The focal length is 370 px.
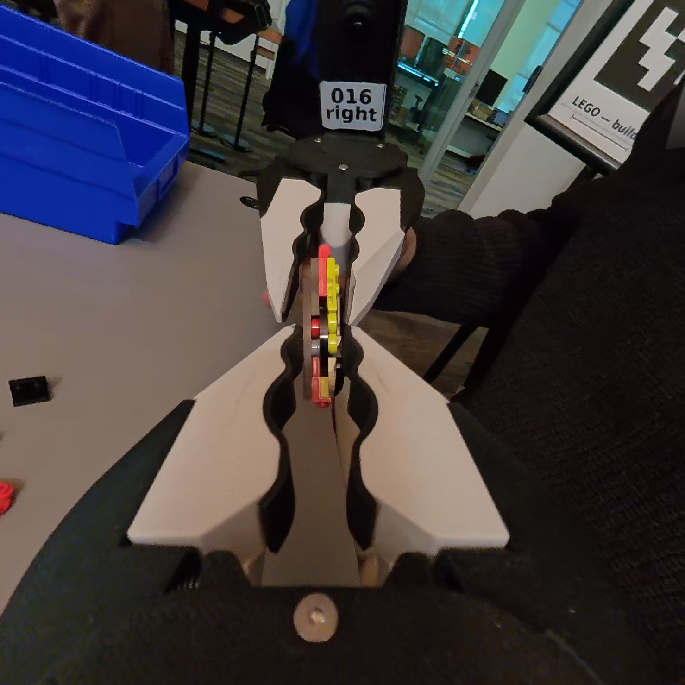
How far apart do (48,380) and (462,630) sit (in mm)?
247

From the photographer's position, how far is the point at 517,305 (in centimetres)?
34.9

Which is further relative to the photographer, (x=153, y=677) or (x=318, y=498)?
(x=318, y=498)

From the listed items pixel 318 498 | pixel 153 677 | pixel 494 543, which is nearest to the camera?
pixel 153 677

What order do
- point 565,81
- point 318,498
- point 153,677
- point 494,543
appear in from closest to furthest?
point 153,677 < point 494,543 < point 318,498 < point 565,81

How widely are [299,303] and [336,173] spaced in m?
0.151

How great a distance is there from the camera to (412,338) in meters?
1.821

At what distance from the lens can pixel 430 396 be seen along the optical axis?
9.7 centimetres

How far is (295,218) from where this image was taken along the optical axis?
0.631 ft

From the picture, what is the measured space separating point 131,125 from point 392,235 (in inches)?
15.80

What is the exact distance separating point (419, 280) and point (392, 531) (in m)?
0.284

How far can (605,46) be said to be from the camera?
59.6 cm

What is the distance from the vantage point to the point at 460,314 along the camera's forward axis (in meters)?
0.360

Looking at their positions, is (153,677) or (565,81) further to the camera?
(565,81)

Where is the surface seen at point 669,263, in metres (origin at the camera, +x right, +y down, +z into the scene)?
(0.171, -0.041, 0.209)

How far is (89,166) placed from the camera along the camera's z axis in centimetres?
27.5

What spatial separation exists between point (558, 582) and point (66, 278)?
1.095 feet

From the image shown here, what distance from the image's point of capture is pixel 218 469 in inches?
2.89

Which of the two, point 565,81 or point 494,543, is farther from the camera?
point 565,81

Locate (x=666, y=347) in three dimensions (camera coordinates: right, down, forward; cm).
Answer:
(16.0, 0.3, 19.5)

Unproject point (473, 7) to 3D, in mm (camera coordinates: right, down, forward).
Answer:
(1618, -4183, 5034)

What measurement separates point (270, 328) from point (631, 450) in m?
0.256

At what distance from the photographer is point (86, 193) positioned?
29.0cm
